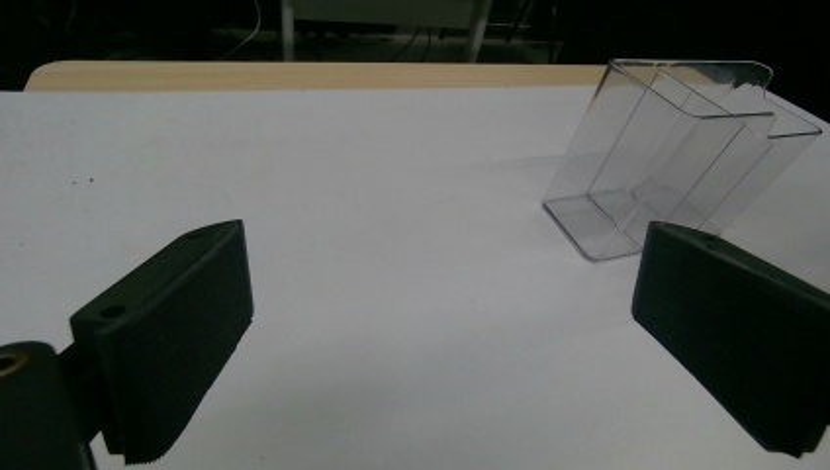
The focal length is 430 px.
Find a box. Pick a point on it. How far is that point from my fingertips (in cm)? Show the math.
Where the fingertips would meet: pixel (453, 242), depth: about 11.2 cm
Box: pixel (676, 147), depth: about 20.6 cm
Ahead = object depth - fingertip depth = 20.6 - 11.2 = 9.4 cm
Right of the fingertips: about 11.7 cm
Down from the fingertips: about -4.5 cm
Distance = sqrt(ahead^2 + right^2 + down^2) = sqrt(9.4^2 + 11.7^2 + (-4.5)^2) = 15.7 cm
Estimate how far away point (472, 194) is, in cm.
29.3
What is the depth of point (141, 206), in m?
0.235
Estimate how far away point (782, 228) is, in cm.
32.6
